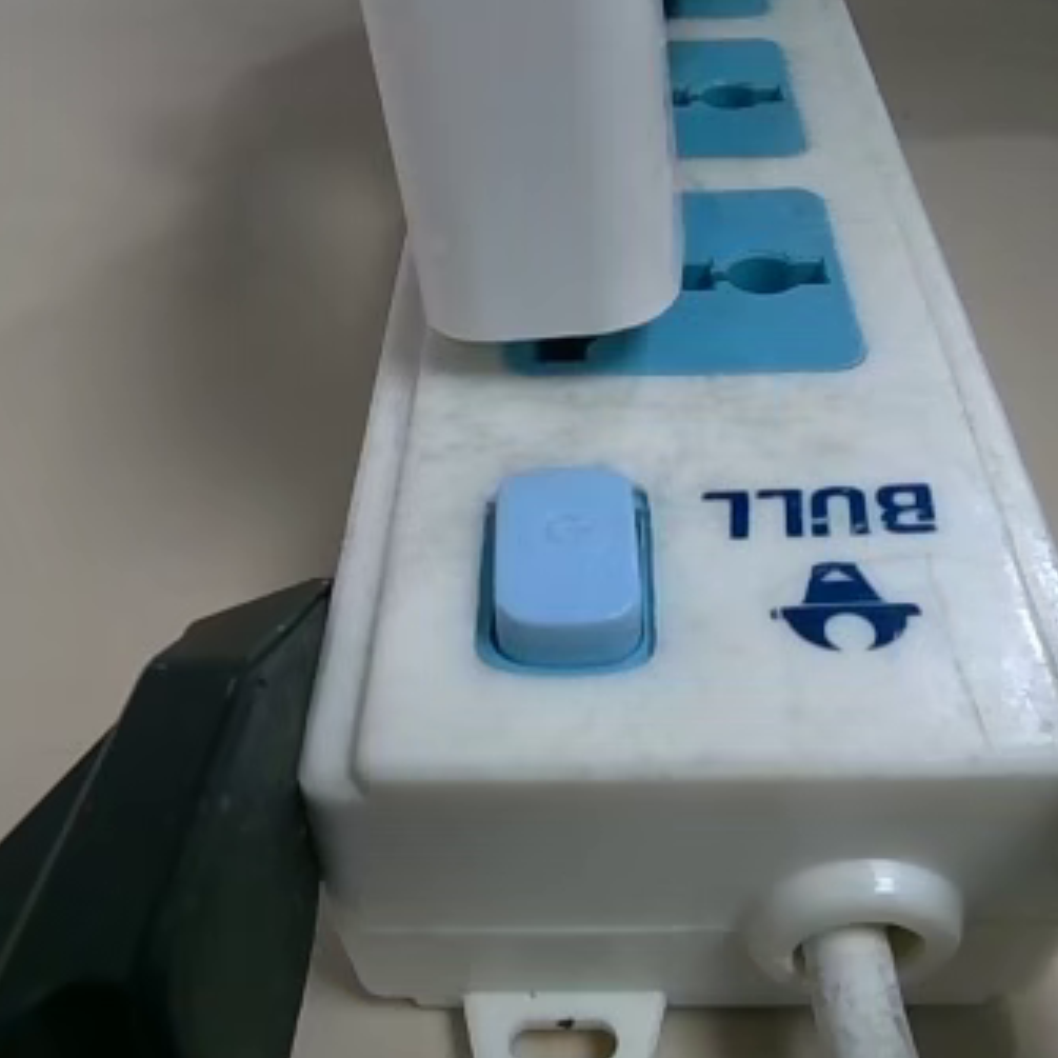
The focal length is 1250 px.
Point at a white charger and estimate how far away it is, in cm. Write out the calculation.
Position in the image: (510, 52)
Edges: (373, 59), (663, 37)
Span in the image = √((663 - 373)² + (59 - 37)²) = 291 px
Real span ≈ 2.2 cm
Depth = focal length · real span / span in the image = 1250 · 2.2 / 291 = 9.5 cm
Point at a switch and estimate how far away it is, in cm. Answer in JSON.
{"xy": [566, 563], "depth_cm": 9.0}
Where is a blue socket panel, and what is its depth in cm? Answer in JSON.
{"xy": [762, 279], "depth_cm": 12.6}
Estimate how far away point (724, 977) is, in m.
0.10
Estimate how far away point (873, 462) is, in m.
0.10
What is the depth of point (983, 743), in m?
0.08
